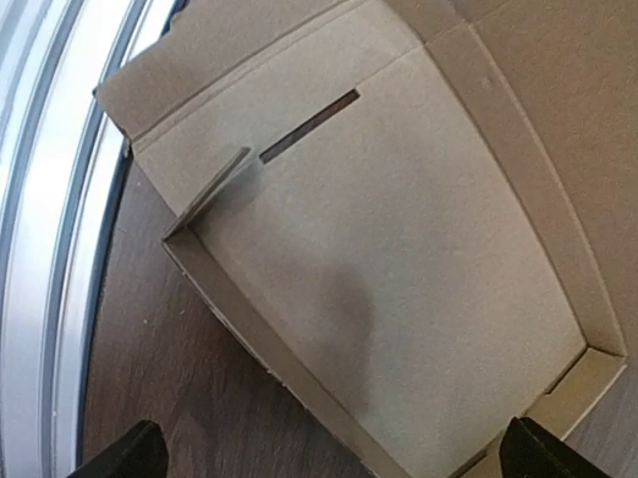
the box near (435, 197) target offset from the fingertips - Right 1.7 inches; up 1.2 inches; forward 4.0 inches
